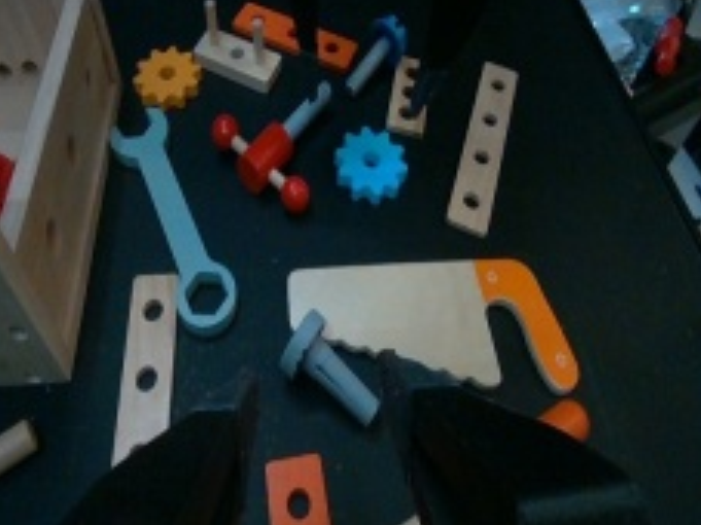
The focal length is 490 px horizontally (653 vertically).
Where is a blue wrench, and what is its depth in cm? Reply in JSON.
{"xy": [146, 152], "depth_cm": 36.0}
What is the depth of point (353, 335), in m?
0.304
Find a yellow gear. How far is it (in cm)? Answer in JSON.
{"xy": [168, 78], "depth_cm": 40.3}
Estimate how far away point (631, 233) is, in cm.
35.8
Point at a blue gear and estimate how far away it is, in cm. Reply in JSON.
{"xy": [372, 168], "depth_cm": 36.9}
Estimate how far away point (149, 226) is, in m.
0.337
